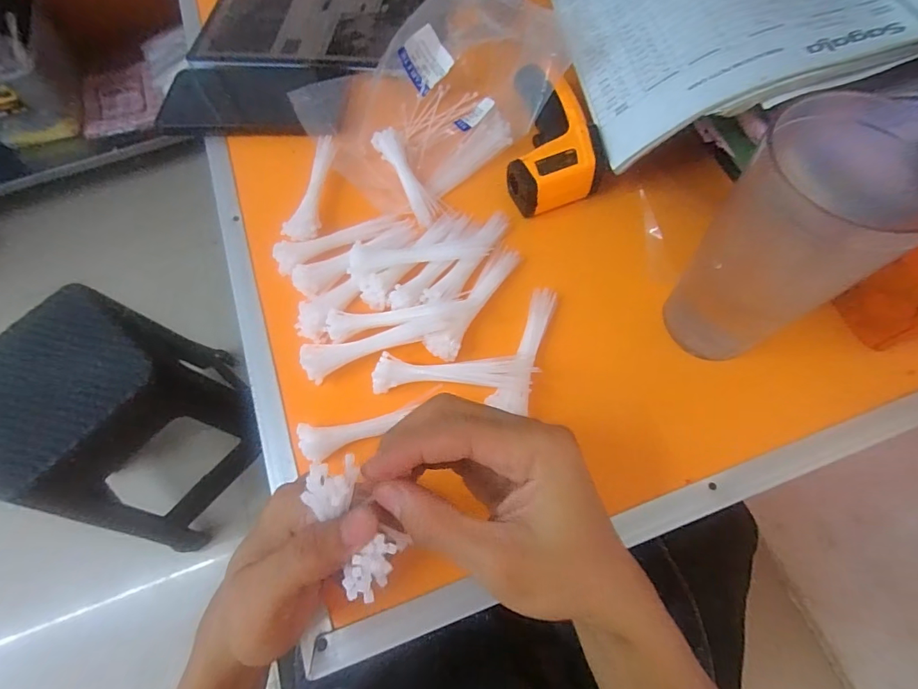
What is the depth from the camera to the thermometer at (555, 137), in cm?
37.4
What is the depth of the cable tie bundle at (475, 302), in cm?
32.6
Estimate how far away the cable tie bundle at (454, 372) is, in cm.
30.5
